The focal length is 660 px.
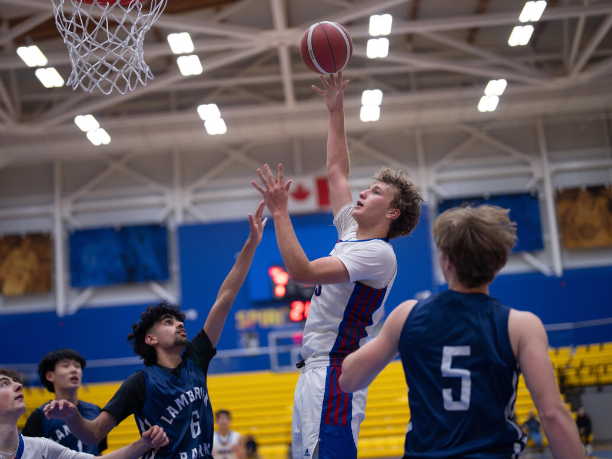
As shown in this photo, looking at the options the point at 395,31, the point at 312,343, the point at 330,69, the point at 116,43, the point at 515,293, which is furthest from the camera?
the point at 515,293

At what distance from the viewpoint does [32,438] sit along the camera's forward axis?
3381 mm

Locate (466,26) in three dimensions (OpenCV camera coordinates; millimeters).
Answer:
(3152, -3988, 13080)

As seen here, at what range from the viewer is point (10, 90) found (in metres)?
15.7

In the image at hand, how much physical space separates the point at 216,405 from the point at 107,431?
32.5 ft

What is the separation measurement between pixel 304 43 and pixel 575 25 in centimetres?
1353

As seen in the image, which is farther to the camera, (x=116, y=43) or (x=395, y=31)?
(x=395, y=31)

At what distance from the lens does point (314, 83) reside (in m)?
17.2

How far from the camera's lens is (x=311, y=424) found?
310 centimetres

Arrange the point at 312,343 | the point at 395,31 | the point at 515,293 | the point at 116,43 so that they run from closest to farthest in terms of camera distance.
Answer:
1. the point at 312,343
2. the point at 116,43
3. the point at 395,31
4. the point at 515,293

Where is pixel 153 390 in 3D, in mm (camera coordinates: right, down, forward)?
(-785, 830, 3390)

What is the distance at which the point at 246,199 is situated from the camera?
56.9ft

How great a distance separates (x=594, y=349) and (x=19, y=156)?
1426 cm

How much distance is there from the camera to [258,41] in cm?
1294

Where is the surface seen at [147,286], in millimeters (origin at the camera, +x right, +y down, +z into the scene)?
(-4095, 1481, 16969)

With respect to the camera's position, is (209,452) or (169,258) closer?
(209,452)

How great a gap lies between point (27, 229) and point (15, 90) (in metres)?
4.02

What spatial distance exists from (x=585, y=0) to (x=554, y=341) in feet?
21.6

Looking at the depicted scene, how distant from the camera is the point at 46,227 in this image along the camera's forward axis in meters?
17.4

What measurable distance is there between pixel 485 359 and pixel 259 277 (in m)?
14.0

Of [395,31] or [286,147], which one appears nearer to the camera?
[395,31]

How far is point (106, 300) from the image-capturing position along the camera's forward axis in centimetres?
1691

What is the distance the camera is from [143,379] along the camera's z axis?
3.42 meters
